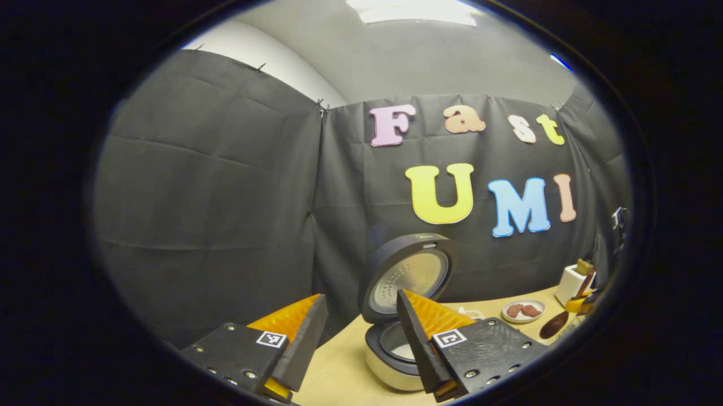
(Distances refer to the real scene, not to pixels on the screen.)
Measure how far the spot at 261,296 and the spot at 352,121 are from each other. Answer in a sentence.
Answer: The real-world distance between the spot at 261,296 and the spot at 352,121 is approximately 49.9in.
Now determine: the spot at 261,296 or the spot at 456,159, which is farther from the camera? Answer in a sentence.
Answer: In terms of distance to the camera, between the spot at 261,296 and the spot at 456,159 the larger belongs to the spot at 456,159.
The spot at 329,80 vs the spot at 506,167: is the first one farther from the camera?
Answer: Yes
